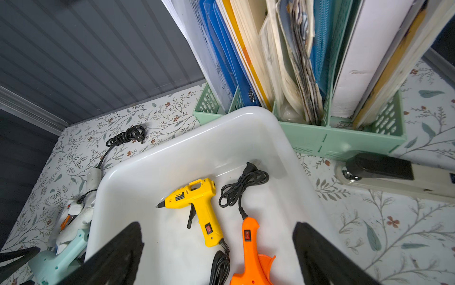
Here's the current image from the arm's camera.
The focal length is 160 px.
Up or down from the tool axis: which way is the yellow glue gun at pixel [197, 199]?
Down.
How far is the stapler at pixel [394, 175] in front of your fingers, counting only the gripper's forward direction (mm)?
111 millimeters.
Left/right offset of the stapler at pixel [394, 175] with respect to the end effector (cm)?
23.3 centimeters to the right.
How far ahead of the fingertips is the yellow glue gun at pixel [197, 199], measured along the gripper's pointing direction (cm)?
16.5 centimeters.
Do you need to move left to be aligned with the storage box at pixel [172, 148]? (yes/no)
Yes.
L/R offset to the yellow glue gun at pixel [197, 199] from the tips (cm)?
4.7 centimeters to the left.
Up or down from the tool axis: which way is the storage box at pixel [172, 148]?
Down.
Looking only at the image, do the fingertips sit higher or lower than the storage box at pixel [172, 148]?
Lower.
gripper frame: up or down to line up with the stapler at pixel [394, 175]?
Down.
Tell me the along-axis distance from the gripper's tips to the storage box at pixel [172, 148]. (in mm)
172 millimeters.
